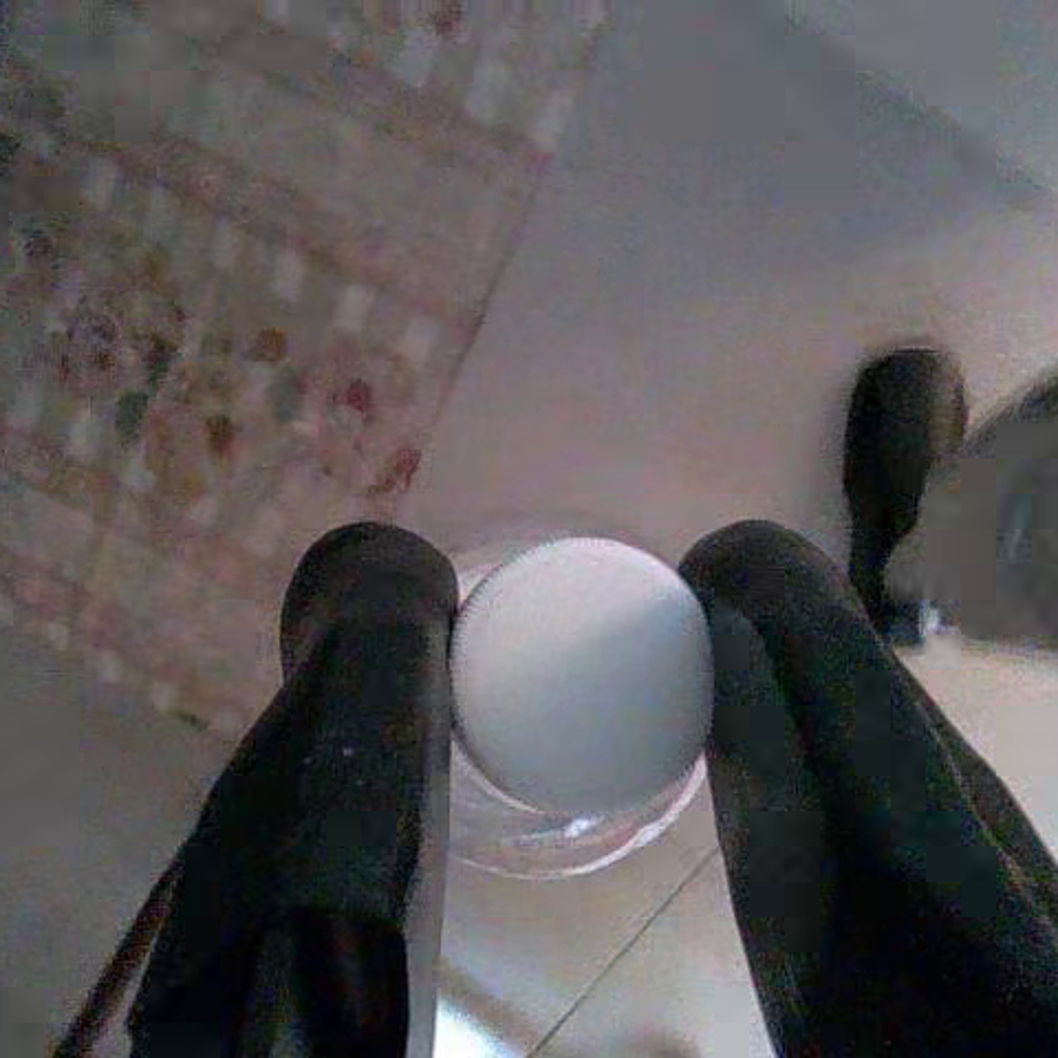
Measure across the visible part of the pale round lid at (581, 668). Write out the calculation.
Real size ≈ 2.6 cm
Edge pixels: (581, 538), (581, 812)
Size in the image = 812 - 538 = 274 px
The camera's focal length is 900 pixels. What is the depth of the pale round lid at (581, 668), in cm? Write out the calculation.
Distance = focal length · real size / size in the image = 900 · 2.6 / 274 = 8.5 cm
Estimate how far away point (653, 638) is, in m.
0.088
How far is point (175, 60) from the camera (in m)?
0.633
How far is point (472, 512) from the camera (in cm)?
66.2
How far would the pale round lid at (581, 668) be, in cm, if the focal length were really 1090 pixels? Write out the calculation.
Distance = focal length · real size / size in the image = 1090 · 2.6 / 274 = 10.3 cm
